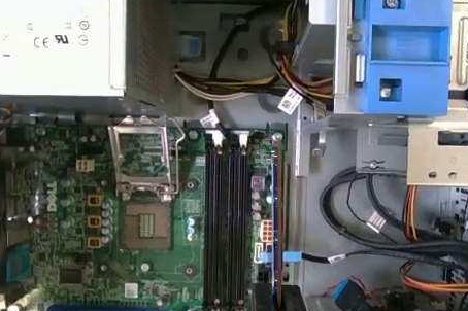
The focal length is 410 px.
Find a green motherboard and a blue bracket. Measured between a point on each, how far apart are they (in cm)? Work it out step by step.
Green motherboard: pixel (128, 269), depth ≈ 35.8 cm
Blue bracket: pixel (403, 2), depth ≈ 19.3 cm
Difference across the image ≈ 24.5 cm
Depth difference = 35.8 - 19.3 = 16.5 cm
Distance = √(difference across the image² + depth difference²) = √(24.5² + 16.5²) = 29.5 cm
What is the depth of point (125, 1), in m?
0.203
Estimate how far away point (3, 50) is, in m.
0.205
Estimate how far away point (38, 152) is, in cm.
35.2
